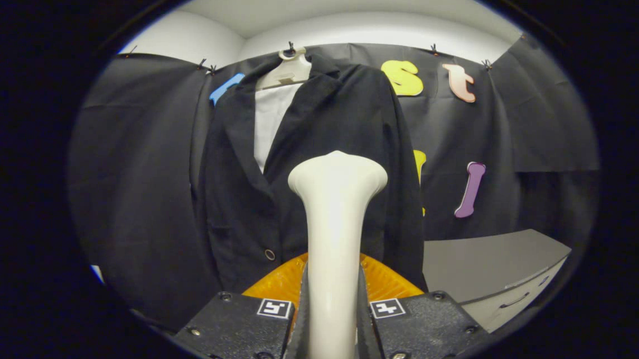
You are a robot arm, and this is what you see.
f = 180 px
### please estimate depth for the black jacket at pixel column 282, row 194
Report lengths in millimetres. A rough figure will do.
287 millimeters

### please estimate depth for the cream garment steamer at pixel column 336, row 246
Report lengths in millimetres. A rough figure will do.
114 millimeters

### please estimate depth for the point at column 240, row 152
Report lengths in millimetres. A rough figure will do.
301 millimeters

